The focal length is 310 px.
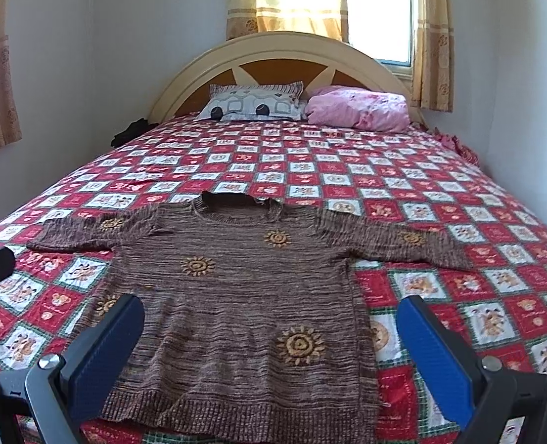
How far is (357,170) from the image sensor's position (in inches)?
35.67

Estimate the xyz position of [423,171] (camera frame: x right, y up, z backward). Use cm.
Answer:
(50.8, 16.8, -93.0)

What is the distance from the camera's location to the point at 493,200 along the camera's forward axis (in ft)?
2.354

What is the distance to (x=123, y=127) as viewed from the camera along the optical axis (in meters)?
2.040

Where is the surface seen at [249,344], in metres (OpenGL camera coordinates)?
(-0.028, -0.144, -0.335)

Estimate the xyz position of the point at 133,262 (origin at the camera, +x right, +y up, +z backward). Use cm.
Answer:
(-24.2, -7.2, -48.5)

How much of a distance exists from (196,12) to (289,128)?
3.778ft

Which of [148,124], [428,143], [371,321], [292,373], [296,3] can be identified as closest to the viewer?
[292,373]

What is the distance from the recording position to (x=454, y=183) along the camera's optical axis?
0.843 metres

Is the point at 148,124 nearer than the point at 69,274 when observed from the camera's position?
No

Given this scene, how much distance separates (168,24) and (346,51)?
1.224m

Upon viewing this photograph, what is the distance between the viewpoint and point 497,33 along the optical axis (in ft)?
4.789

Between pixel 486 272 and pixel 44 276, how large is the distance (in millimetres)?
794

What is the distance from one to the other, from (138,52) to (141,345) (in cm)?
215.7

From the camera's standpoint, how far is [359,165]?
0.942 meters

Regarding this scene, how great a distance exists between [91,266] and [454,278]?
62.4 cm

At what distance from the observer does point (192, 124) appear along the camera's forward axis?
61.38 inches

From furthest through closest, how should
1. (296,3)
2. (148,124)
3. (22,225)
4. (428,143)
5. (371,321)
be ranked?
(148,124)
(296,3)
(428,143)
(22,225)
(371,321)

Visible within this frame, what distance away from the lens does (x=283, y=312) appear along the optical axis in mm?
386

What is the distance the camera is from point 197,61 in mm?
1765

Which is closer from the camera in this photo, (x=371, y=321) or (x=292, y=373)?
(x=292, y=373)

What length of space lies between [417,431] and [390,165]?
2.874 ft
